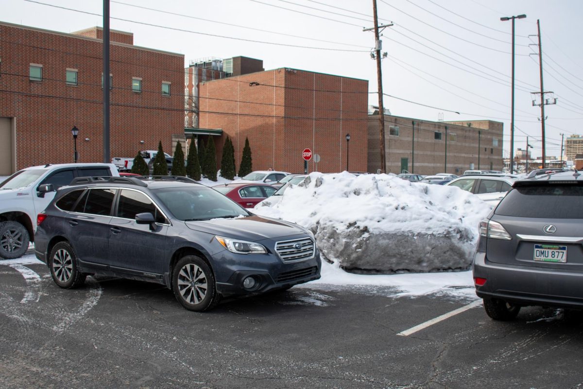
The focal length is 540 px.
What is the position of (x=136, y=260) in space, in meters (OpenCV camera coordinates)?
(-2.12, 0.91, 7.34)

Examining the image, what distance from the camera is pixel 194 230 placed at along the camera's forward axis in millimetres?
6906

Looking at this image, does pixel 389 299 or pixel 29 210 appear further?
pixel 29 210

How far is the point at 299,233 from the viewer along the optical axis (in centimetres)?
729

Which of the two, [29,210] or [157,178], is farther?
[29,210]

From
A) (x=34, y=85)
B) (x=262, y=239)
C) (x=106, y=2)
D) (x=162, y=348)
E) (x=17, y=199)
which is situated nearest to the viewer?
(x=162, y=348)

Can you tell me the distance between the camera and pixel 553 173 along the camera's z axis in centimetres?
636

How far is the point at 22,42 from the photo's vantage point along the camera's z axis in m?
38.9

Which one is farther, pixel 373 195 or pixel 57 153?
pixel 57 153

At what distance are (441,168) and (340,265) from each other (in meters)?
65.4

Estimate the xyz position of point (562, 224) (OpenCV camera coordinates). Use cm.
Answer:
(272, 30, 537)

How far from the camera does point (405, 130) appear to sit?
65875 mm

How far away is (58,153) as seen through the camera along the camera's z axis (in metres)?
41.3

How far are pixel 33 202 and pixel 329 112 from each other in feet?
152

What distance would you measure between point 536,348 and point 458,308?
1709 millimetres

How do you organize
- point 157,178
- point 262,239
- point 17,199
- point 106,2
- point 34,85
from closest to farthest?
point 262,239 → point 157,178 → point 17,199 → point 106,2 → point 34,85

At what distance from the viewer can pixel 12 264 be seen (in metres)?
10.4

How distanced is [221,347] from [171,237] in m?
2.03

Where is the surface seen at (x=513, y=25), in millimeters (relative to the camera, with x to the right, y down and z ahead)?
(17006, -12983, 41094)

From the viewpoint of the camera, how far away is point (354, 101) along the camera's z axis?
5775 centimetres

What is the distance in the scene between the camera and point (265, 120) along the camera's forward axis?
53.9 m

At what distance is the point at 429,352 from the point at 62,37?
42.5 meters

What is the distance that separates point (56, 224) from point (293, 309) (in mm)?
4102
